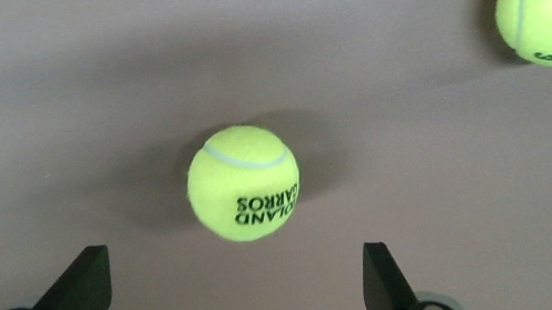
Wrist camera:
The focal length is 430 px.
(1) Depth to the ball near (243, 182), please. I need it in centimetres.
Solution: 23.8 centimetres from the camera.
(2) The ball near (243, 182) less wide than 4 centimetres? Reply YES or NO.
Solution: NO
